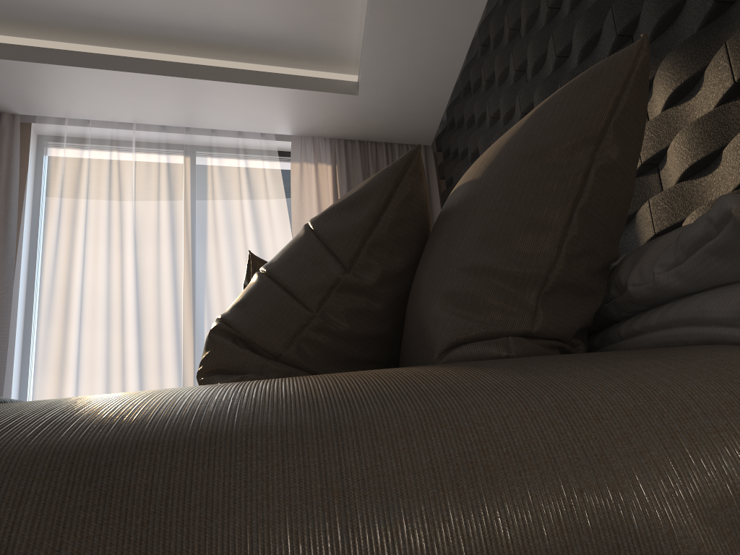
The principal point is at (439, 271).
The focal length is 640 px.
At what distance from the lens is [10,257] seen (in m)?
3.32

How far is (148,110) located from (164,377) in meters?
1.52

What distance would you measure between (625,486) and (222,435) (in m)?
0.27

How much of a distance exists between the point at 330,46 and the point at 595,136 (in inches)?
114

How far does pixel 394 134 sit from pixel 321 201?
26.4 inches

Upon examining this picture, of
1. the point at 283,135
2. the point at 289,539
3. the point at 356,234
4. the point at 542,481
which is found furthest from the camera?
the point at 283,135

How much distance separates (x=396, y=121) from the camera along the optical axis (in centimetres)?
403

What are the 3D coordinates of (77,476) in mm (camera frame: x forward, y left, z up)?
(389, 222, -126)

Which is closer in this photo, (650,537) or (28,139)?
(650,537)

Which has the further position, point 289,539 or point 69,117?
point 69,117

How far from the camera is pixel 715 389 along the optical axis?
0.49m

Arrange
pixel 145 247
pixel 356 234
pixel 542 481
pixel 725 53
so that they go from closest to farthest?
1. pixel 542 481
2. pixel 356 234
3. pixel 725 53
4. pixel 145 247

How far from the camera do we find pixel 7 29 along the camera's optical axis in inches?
123

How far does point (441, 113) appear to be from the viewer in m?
3.98

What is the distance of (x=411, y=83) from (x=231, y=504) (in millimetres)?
3452

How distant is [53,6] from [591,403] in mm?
3471

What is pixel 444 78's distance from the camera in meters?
3.60

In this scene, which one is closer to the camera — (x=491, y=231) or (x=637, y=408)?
(x=637, y=408)

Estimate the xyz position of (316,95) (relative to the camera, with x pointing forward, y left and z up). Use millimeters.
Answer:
(3649, 705, 1007)

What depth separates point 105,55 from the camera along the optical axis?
3246 millimetres

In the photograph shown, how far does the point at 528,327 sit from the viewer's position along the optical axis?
862 millimetres

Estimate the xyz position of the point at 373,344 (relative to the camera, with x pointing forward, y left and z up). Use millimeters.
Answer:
(1106, 115, -127)

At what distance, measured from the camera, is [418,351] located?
0.96 m
